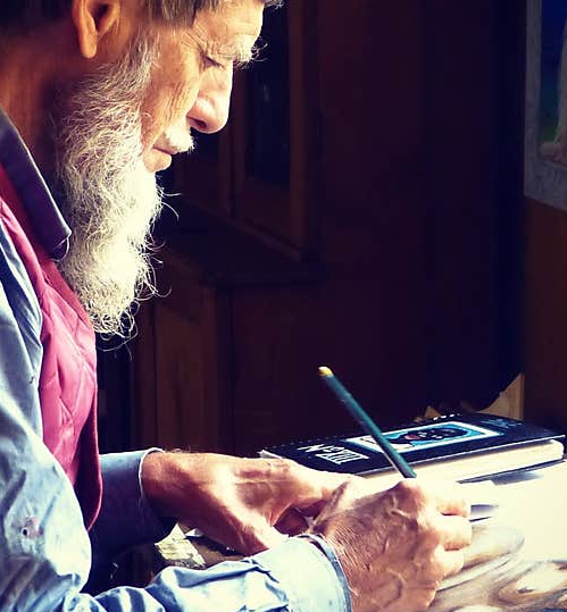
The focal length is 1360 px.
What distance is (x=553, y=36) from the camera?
236 cm

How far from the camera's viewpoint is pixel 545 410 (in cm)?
261

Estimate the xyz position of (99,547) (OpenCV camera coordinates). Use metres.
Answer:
(-0.20, 0.26, 1.44)

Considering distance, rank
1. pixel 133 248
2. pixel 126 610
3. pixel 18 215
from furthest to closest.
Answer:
1. pixel 133 248
2. pixel 18 215
3. pixel 126 610

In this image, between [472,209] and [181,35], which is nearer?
[181,35]

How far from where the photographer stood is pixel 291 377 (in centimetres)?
276

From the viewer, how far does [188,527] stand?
4.72 feet

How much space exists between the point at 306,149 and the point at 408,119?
208 mm

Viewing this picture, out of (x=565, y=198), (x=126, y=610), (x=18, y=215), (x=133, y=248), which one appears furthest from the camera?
(x=565, y=198)

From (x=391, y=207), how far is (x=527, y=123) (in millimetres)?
343

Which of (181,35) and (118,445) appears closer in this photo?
(181,35)

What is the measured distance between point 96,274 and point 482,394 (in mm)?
1447

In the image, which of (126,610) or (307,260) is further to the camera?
(307,260)

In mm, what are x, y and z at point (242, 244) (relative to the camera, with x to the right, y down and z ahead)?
(-91, -137, 3028)

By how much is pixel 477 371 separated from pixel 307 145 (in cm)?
57

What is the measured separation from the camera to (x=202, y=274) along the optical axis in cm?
274

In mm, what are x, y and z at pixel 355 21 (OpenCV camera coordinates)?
(138, -552, 2635)

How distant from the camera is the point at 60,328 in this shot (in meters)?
1.18

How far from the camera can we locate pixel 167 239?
10.4 feet

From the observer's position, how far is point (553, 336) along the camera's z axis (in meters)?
2.54

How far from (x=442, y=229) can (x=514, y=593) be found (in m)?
1.59

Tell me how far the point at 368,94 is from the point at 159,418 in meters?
1.02

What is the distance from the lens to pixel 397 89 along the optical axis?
2663mm
